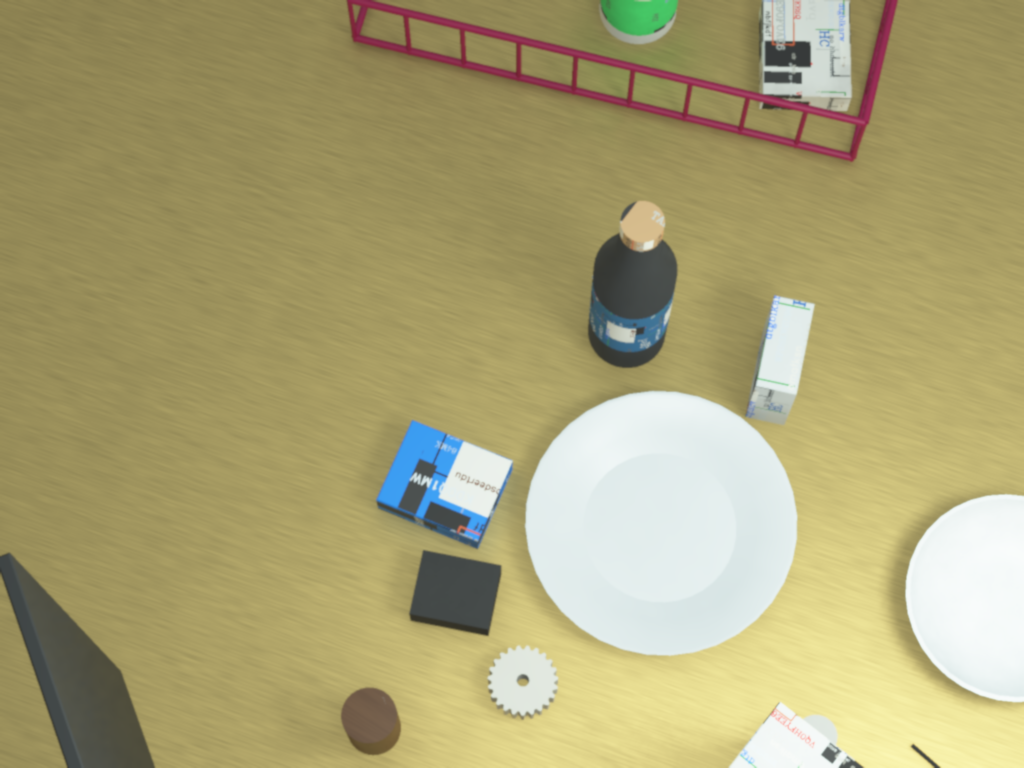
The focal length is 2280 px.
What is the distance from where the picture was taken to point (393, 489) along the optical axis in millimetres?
1689

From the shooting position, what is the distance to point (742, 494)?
5.602ft

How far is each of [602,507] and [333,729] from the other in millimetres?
259

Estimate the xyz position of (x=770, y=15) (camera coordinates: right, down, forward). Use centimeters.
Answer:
(20.5, -29.2, 180.3)

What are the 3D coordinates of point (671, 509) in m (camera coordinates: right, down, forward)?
(0.120, 0.094, 1.708)

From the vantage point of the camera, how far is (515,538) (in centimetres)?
170.6

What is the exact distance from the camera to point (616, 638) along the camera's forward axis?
5.451ft

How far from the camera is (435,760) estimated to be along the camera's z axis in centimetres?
165.7

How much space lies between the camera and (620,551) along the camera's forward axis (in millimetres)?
1699

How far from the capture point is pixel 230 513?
1.712 metres

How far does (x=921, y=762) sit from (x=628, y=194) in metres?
0.489

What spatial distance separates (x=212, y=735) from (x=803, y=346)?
517mm

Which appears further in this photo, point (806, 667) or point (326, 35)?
point (326, 35)

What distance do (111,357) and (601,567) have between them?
1.342 ft

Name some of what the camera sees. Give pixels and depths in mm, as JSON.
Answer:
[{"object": "block", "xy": [455, 593], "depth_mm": 1667}, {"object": "bottle", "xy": [632, 289], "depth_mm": 1597}]

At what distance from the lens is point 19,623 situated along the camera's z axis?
3.895 ft

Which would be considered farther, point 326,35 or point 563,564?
point 326,35
